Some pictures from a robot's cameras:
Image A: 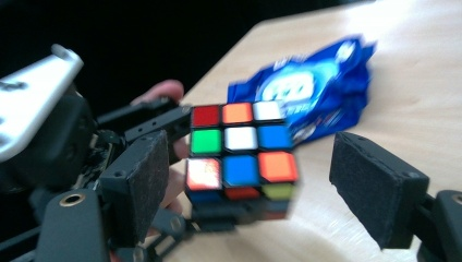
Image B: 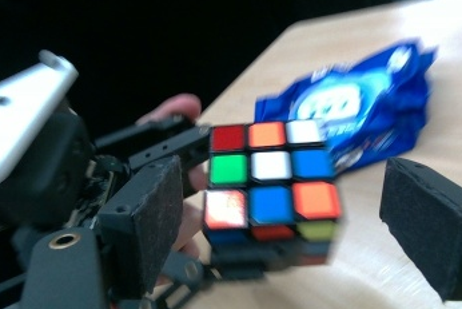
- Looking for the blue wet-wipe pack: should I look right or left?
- Right
